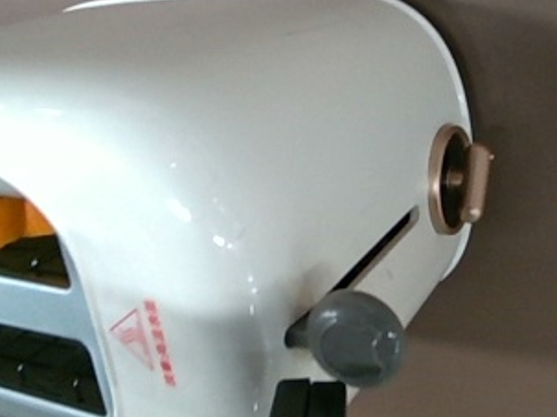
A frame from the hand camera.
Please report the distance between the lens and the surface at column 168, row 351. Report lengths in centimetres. 17.4 cm.
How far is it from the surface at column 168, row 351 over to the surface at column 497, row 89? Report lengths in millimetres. 168 mm.
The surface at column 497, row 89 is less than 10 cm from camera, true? No.
